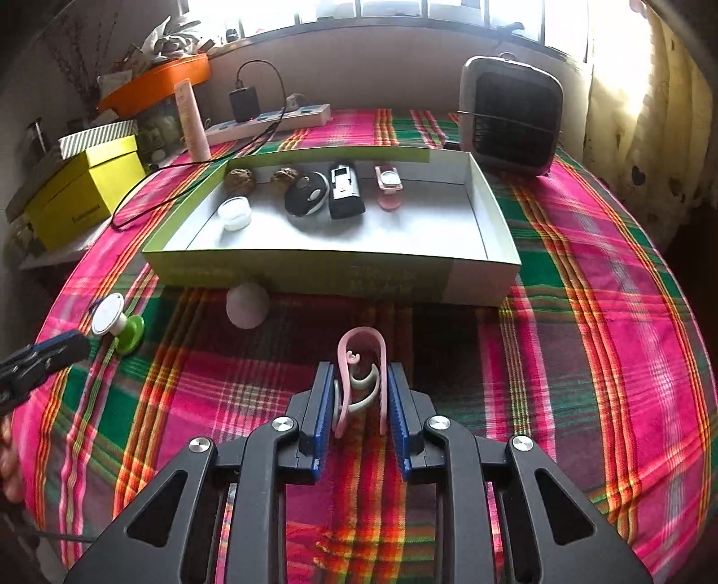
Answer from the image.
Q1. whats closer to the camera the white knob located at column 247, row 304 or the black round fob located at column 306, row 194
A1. The white knob, by the look of it.

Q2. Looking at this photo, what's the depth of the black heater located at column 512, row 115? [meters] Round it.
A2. It's 0.20 meters away.

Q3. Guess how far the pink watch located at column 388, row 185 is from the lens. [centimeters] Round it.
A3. 20 centimeters, roughly.

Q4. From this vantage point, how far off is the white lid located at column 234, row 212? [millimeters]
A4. Somewhere near 199 millimeters.

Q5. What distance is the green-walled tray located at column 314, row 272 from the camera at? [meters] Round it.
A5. Approximately 0.15 meters.

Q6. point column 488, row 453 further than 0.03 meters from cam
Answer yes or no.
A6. yes

